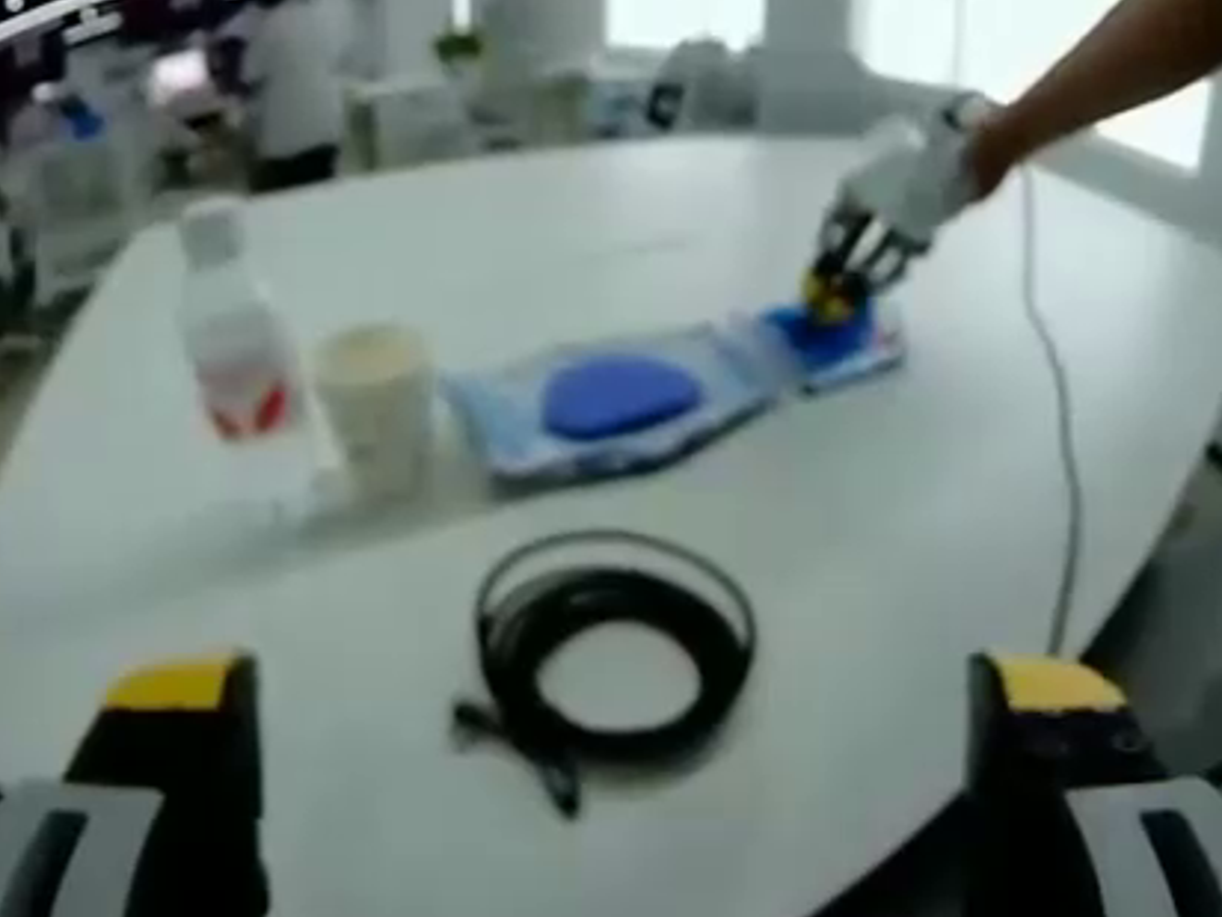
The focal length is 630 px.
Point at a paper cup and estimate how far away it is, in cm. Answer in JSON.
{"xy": [375, 378], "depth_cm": 29.9}
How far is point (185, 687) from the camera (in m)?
0.078
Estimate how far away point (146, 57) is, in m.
2.104
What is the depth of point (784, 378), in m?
0.440
